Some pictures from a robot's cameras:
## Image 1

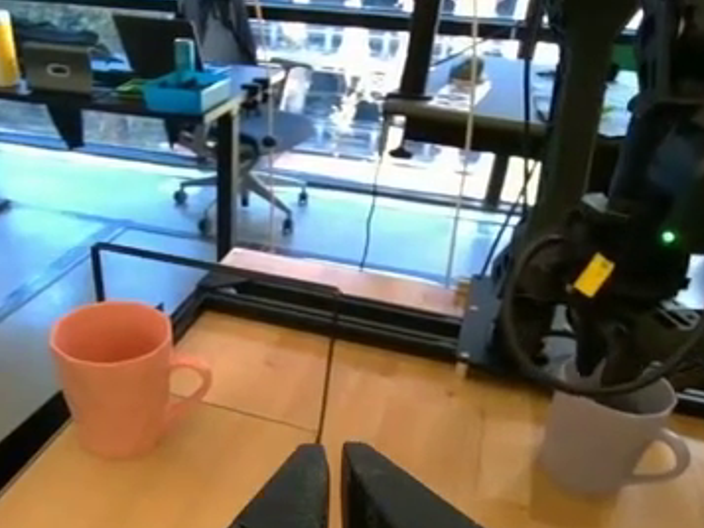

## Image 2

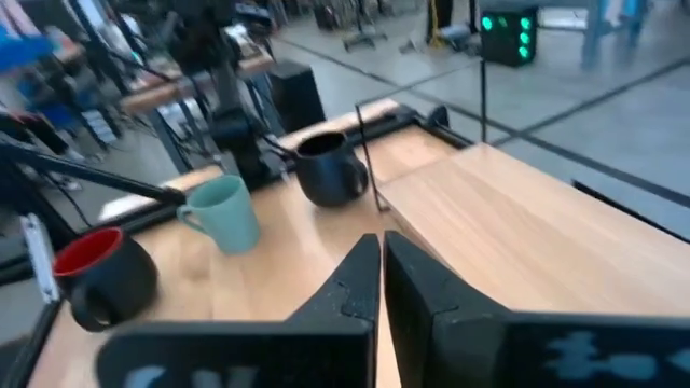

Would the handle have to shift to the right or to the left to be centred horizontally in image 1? left
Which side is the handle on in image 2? left
